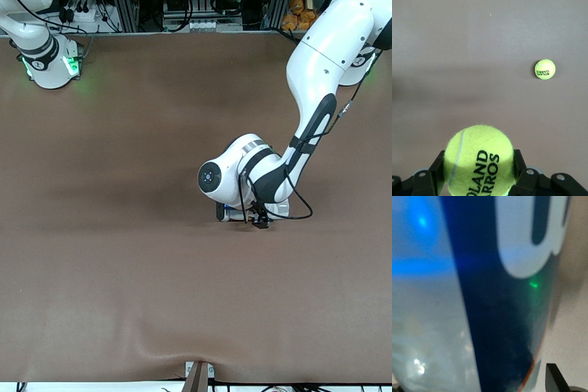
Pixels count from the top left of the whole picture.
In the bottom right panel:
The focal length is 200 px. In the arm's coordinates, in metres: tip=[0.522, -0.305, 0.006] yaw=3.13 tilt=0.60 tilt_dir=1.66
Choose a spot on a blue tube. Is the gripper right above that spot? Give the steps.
Blue tube: at (465, 293)
Where the gripper would land: (489, 374)
Gap right in the image ≈ -0.009 m
Gap up in the image ≈ 0.085 m
Image right, in the arm's axes = (cos(yaw), sin(yaw)) = (cos(3.13), sin(3.13)) = (-1.000, 0.012)
Image up, in the arm's axes = (-sin(yaw), cos(yaw)) = (-0.012, -1.000)
Move = gap right × image right + gap up × image up = -0.009 × (-1.000, 0.012) + 0.085 × (-0.012, -1.000) = (0.008, -0.085) m
Goal = tip + move = (0.522, -0.305) + (0.008, -0.085) = (0.530, -0.390) m
Length of the move = √(0.008² + (-0.085)²) = 0.085 m
Lined up (within 0.02 m)? 0.085 ≥ 0.02, so no
